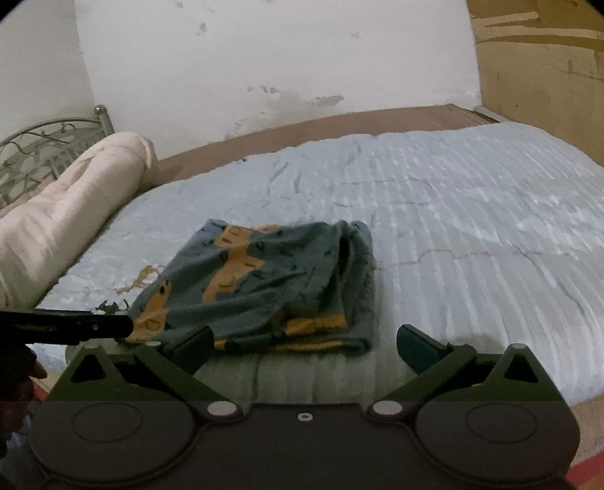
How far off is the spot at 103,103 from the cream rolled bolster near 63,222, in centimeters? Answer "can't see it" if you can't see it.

Estimated: 158.9 cm.

